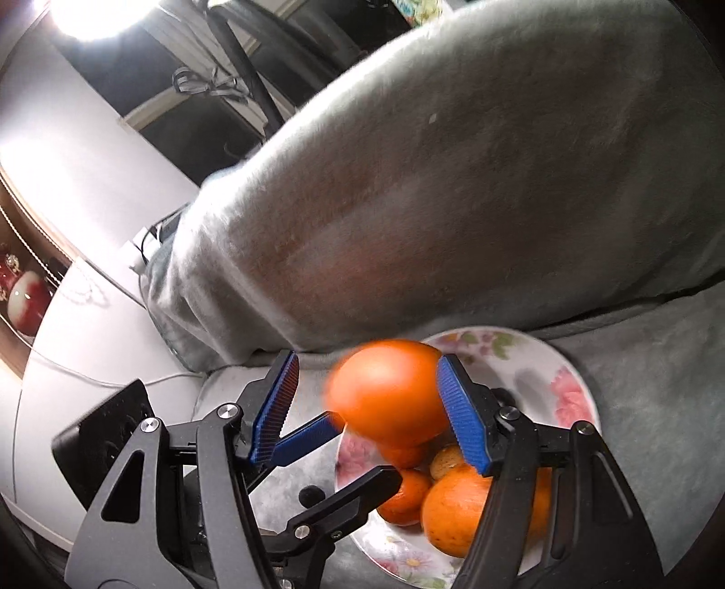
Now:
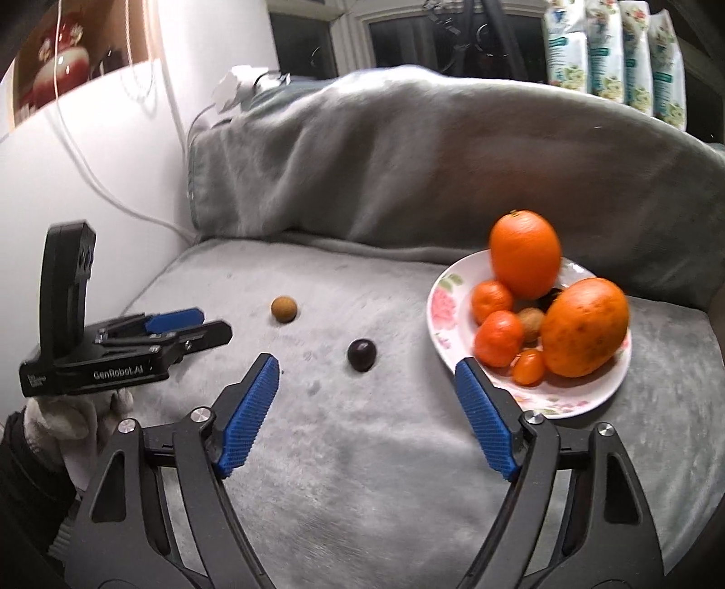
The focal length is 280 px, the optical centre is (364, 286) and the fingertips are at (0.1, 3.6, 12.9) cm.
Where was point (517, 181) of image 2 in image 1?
[370, 281]
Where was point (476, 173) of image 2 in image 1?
[321, 295]
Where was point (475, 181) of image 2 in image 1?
[328, 301]
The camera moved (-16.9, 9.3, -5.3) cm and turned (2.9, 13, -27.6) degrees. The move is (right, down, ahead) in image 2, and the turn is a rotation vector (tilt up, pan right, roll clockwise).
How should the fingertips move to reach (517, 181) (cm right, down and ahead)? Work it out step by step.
In image 1: (370, 281)
Lens distortion: too large to triangulate
Estimated depth ≈ 21.4 cm
Right of the camera ≈ 14.0 cm
Down from the camera ≈ -9.5 cm
Offset = (right, down, depth) − fingertips = (14.0, -9.5, 21.4) − (0.1, 3.6, 12.9) = (13.9, -13.1, 8.5) cm
Between the fingers? no
